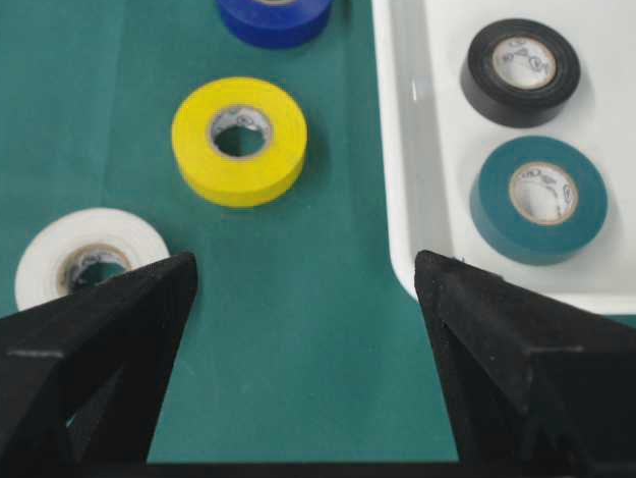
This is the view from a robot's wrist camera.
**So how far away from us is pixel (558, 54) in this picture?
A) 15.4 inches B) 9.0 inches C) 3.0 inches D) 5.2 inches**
A

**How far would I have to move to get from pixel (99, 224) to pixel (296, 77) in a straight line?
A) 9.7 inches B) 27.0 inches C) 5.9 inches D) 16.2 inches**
C

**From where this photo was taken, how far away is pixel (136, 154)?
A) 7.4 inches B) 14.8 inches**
B

